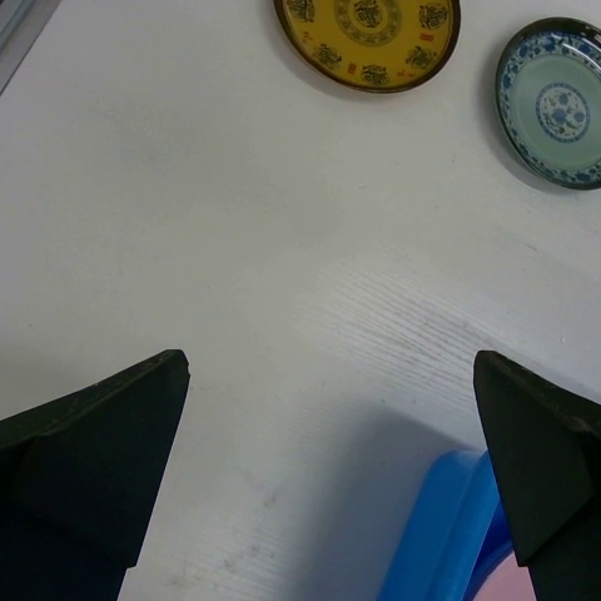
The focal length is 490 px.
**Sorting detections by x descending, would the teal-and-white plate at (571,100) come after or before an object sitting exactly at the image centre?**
before

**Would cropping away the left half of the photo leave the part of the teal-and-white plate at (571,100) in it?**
yes

